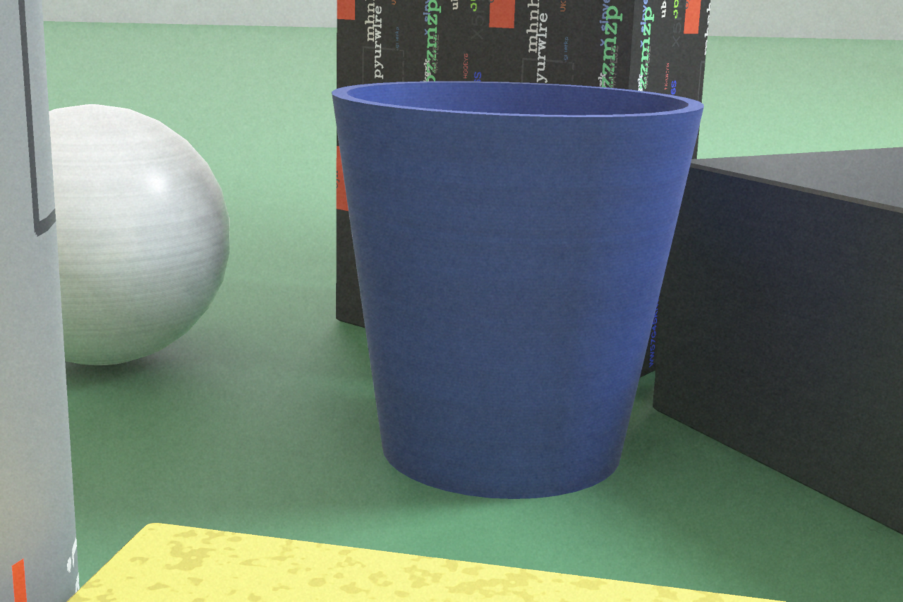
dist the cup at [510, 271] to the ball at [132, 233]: 0.10 meters
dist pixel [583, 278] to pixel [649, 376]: 0.10 meters
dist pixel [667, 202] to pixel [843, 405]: 0.05 meters
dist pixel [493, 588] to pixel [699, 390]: 0.13 meters
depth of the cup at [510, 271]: 0.21 meters
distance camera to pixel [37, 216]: 0.13 meters
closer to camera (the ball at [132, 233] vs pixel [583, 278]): pixel [583, 278]
